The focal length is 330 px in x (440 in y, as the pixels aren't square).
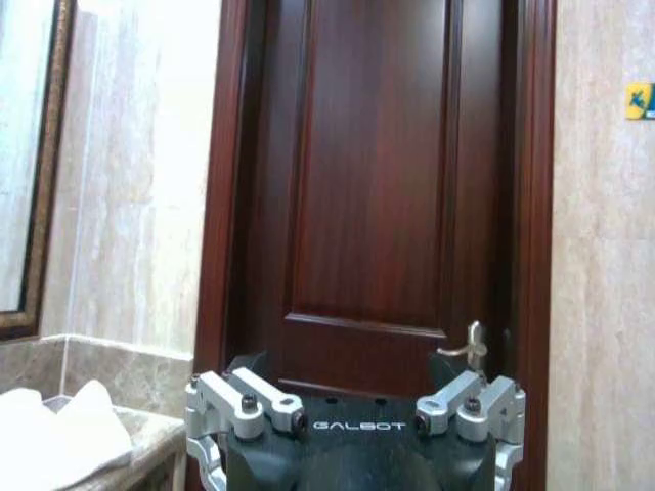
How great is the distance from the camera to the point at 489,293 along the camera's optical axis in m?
0.84

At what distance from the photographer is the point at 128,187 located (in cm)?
89.9

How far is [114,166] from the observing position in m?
0.91

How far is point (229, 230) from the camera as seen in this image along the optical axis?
0.85m

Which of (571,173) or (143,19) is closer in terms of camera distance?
(571,173)

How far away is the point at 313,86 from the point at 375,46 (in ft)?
0.63

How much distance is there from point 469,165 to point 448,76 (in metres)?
0.19

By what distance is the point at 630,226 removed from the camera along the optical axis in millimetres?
739

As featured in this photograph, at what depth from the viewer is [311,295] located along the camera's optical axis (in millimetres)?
915

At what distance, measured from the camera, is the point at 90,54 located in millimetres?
935

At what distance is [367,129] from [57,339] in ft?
2.99

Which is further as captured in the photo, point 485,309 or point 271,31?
point 271,31

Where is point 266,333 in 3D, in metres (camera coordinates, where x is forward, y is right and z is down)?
(0.919, -0.191, 0.176)

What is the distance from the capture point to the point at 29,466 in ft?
1.78

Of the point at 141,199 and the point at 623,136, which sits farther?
the point at 141,199

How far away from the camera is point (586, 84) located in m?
0.77

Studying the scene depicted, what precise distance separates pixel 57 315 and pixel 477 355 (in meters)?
1.08

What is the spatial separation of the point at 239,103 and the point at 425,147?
1.630ft

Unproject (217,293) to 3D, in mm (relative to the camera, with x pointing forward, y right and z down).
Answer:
(828, -295, 82)

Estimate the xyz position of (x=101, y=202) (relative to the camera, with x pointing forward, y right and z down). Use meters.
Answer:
(0.905, -0.645, -0.098)

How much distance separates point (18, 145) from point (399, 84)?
1.07 metres
